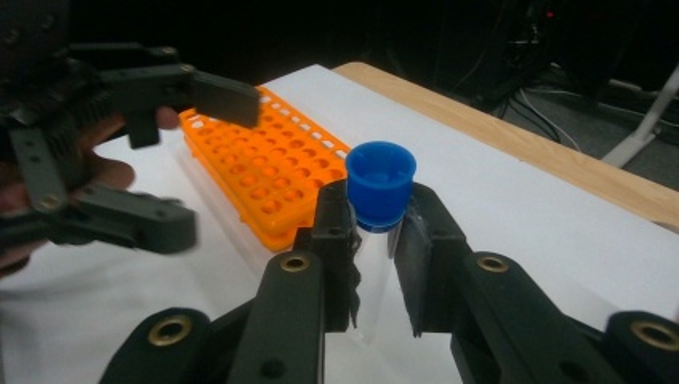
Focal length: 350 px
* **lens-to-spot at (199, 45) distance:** 101.1 cm.
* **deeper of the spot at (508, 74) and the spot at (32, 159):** The spot at (508, 74).
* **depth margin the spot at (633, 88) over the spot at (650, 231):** 142.2 cm.
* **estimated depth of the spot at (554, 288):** 28.3 cm.
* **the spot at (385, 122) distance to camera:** 48.2 cm.
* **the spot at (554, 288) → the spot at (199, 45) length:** 106.1 cm.
